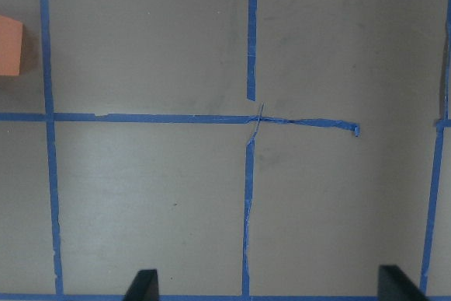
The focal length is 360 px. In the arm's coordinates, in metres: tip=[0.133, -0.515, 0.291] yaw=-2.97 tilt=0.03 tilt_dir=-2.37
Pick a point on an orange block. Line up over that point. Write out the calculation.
Orange block: at (5, 29)
Going straight down, the gripper lands at: (244, 172)
Error right in the image ≈ -0.256 m
Error up in the image ≈ 0.170 m
Image right, in the arm's axes = (cos(yaw), sin(yaw)) = (cos(-2.97), sin(-2.97)) = (-0.985, -0.171)
Image up, in the arm's axes = (-sin(yaw), cos(yaw)) = (0.171, -0.985)
Move = error right × image right + error up × image up = -0.256 × (-0.985, -0.171) + 0.170 × (0.171, -0.985) = (0.281, -0.124) m
Goal = tip + move = (0.133, -0.515) + (0.281, -0.124) = (0.414, -0.639) m
Length of the move = √(0.281² + (-0.124)²) = 0.307 m
Lined up already (within 0.02 m)? 0.307 ≥ 0.02, so no
